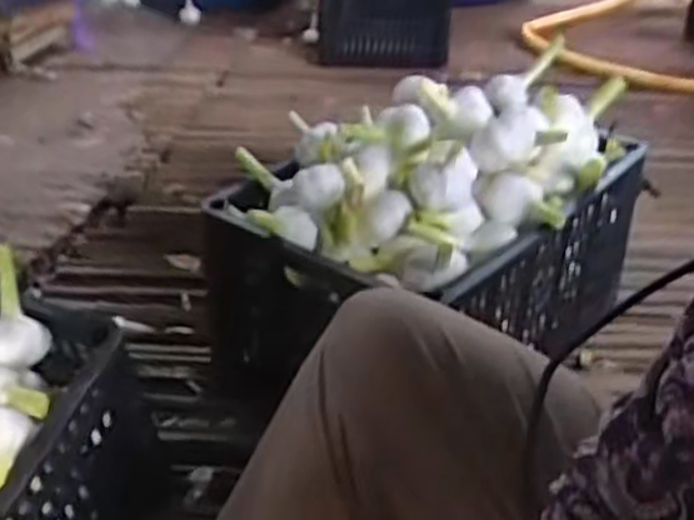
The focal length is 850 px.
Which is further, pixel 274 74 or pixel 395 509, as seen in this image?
pixel 274 74

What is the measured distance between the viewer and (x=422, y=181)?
2.776 feet

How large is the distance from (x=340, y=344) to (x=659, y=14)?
2.083m

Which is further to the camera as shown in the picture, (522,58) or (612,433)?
(522,58)

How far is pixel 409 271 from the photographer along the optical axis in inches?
31.28

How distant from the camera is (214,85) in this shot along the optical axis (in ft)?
6.619

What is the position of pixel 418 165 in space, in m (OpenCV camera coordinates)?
(0.071, -0.094, 0.857)

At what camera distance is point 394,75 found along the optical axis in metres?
2.099

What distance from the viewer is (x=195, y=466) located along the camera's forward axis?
0.888 meters

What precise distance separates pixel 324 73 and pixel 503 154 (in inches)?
47.91

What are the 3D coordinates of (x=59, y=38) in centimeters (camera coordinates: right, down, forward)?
(-76.6, -59.1, 225.2)

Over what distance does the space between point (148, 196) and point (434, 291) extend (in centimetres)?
86.7

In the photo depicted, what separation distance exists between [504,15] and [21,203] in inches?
62.34

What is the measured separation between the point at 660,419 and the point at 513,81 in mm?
765

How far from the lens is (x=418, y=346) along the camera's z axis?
0.561 meters

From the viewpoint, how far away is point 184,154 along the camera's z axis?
1.660 metres

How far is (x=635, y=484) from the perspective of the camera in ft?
1.205

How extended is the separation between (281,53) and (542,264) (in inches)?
59.17

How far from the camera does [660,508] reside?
1.160 ft

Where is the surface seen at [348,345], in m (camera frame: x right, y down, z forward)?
(0.001, 0.056, 0.563)

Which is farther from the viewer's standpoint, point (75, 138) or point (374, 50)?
point (374, 50)

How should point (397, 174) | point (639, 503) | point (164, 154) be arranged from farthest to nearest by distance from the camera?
point (164, 154)
point (397, 174)
point (639, 503)

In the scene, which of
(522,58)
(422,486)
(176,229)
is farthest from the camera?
(522,58)
